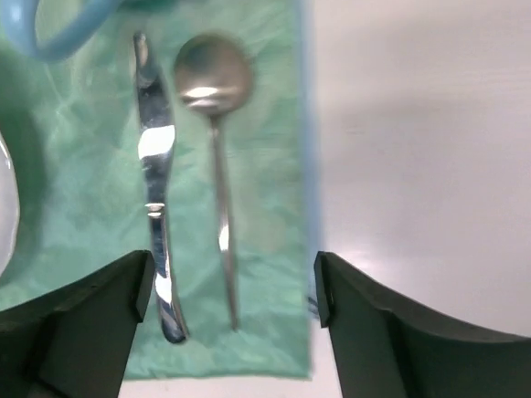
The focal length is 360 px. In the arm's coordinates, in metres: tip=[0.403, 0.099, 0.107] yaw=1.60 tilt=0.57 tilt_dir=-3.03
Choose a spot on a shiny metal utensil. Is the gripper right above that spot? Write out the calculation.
Shiny metal utensil: at (158, 130)
Spot straight below the gripper: (246, 200)
Gap right in the picture ~ -0.056 m
Gap up in the picture ~ 0.046 m
Picture right, in the arm's axes = (cos(yaw), sin(yaw)) = (cos(1.60), sin(1.60)) = (-0.029, 1.000)
Picture up, in the arm's axes = (-sin(yaw), cos(yaw)) = (-1.000, -0.029)
Move = gap right * picture right + gap up * picture up = -0.056 * (-0.029, 1.000) + 0.046 * (-1.000, -0.029) = (-0.044, -0.057) m
Target = tip + move = (0.403, 0.099) + (-0.044, -0.057) = (0.359, 0.042) m
Length of the move = sqrt((-0.044)**2 + (-0.057)**2) = 0.072 m
Lined up (within 0.02 m)? 0.072 >= 0.02, so no
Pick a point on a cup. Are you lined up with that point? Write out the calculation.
Cup: at (17, 11)
Spot straight below the gripper: (246, 200)
Gap right in the picture ~ -0.079 m
Gap up in the picture ~ 0.095 m
Picture right, in the arm's axes = (cos(yaw), sin(yaw)) = (cos(1.60), sin(1.60)) = (-0.029, 1.000)
Picture up, in the arm's axes = (-sin(yaw), cos(yaw)) = (-1.000, -0.029)
Move = gap right * picture right + gap up * picture up = -0.079 * (-0.029, 1.000) + 0.095 * (-1.000, -0.029) = (-0.093, -0.082) m
Target = tip + move = (0.403, 0.099) + (-0.093, -0.082) = (0.310, 0.017) m
Length of the move = sqrt((-0.093)**2 + (-0.082)**2) = 0.124 m
Lined up (within 0.02 m)? 0.124 >= 0.02, so no
